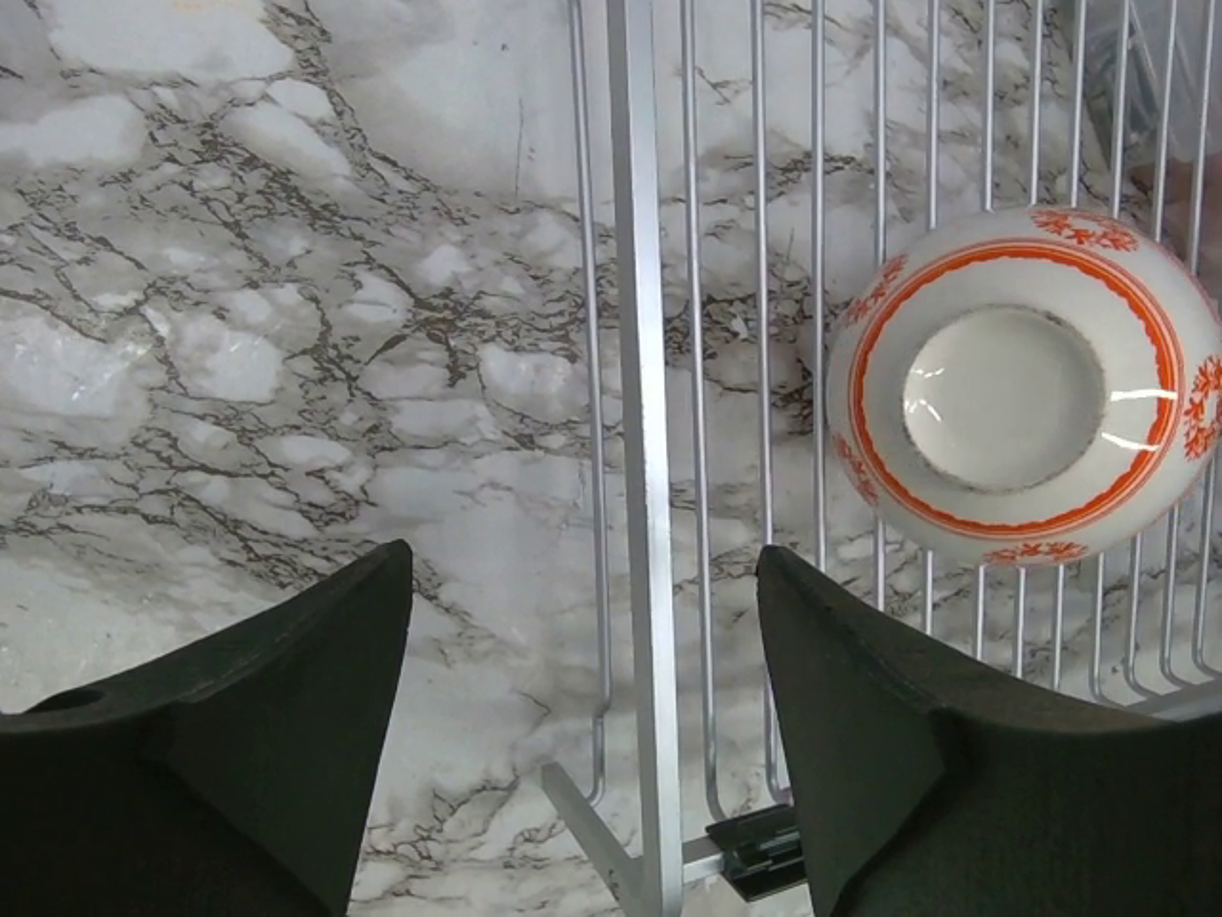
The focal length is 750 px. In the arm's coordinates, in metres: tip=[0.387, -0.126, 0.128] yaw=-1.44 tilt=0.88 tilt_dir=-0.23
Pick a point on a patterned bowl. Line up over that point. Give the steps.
Patterned bowl: at (1024, 367)
Where the gripper would land: (467, 504)
Gap right in the image ≈ 0.137 m
Gap up in the image ≈ 0.043 m
Image right, in the arm's axes = (cos(yaw), sin(yaw)) = (cos(-1.44), sin(-1.44)) = (0.130, -0.991)
Image up, in the arm's axes = (-sin(yaw), cos(yaw)) = (0.991, 0.130)
Move = gap right × image right + gap up × image up = 0.137 × (0.130, -0.991) + 0.043 × (0.991, 0.130) = (0.060, -0.130) m
New position = tip + move = (0.387, -0.126) + (0.060, -0.130) = (0.447, -0.256) m
Length of the move = √(0.060² + (-0.130)²) = 0.143 m
Lined up already (within 0.02 m)? 0.143 ≥ 0.02, so no
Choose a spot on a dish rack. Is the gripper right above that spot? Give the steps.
Dish rack: at (1159, 673)
Where the gripper would land: (467, 504)
Gap right in the image ≈ 0.380 m
Gap up in the image ≈ -0.112 m
Image right, in the arm's axes = (cos(yaw), sin(yaw)) = (cos(-1.44), sin(-1.44)) = (0.130, -0.991)
Image up, in the arm's axes = (-sin(yaw), cos(yaw)) = (0.991, 0.130)
Move = gap right × image right + gap up × image up = 0.380 × (0.130, -0.991) + (-0.112) × (0.991, 0.130) = (-0.062, -0.391) m
New position = tip + move = (0.387, -0.126) + (-0.062, -0.391) = (0.325, -0.517) m
Length of the move = √((-0.062)² + (-0.391)²) = 0.396 m
Lined up (within 0.02 m)? 0.396 ≥ 0.02, so no
